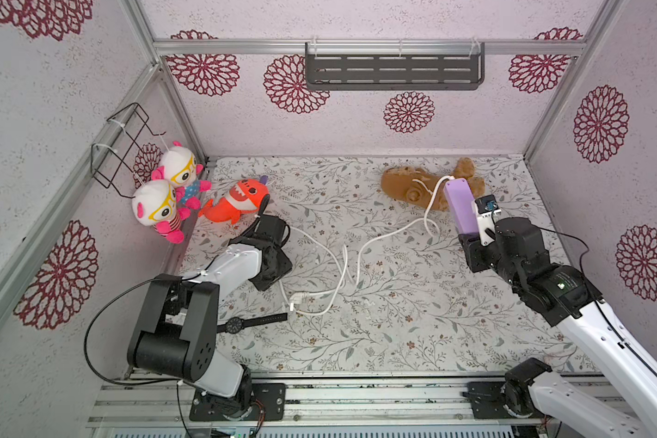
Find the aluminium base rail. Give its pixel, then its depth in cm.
(353, 405), 75.7 cm
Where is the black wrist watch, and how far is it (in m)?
(234, 325), 0.861 m
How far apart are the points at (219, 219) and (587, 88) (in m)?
1.141
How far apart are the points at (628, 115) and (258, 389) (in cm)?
109.0
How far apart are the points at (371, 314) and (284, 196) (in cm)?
47.2
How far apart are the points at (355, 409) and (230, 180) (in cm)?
78.8
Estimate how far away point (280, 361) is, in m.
0.814
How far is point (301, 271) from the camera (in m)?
0.965
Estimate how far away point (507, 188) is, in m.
1.156
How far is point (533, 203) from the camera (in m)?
1.112
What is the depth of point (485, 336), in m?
0.850
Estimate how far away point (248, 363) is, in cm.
81.3
